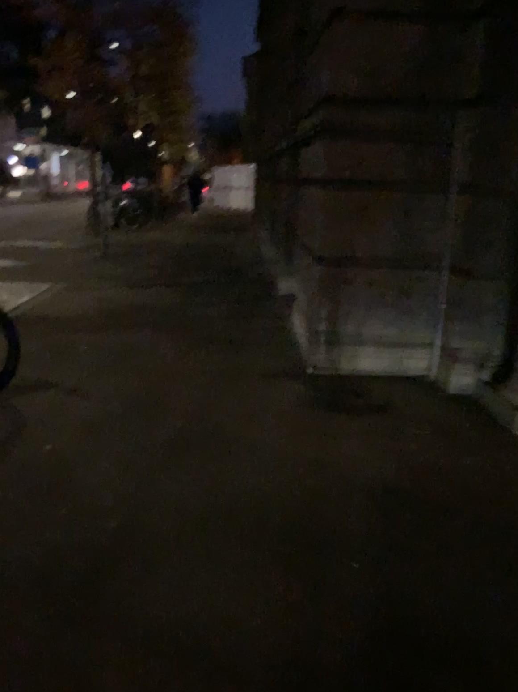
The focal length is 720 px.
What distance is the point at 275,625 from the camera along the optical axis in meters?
2.16

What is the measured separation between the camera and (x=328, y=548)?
2.62 metres

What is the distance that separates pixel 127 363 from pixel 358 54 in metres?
2.51

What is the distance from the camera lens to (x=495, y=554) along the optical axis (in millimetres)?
2606

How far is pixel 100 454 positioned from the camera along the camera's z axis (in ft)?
11.0

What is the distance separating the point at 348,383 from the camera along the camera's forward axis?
15.4ft

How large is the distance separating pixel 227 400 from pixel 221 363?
784mm

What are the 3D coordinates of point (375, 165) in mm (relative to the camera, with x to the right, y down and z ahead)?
(768, -1188, 4733)

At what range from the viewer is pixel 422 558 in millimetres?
2568

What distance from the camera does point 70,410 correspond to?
3926 mm

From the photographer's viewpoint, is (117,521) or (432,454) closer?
(117,521)

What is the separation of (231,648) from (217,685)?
0.50 feet

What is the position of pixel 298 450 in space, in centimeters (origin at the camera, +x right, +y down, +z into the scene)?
(19, 52, 354)

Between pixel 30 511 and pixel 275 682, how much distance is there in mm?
1307

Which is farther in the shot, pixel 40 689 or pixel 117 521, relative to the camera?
pixel 117 521

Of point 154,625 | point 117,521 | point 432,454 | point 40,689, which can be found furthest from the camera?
point 432,454

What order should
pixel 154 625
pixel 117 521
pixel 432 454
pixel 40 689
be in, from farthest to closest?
pixel 432 454 > pixel 117 521 > pixel 154 625 > pixel 40 689

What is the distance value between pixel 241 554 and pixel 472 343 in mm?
2596

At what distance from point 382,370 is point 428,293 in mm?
611

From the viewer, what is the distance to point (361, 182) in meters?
4.77

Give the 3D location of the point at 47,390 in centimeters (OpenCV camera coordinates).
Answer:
(-125, 26, 425)

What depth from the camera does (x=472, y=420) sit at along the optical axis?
13.3ft
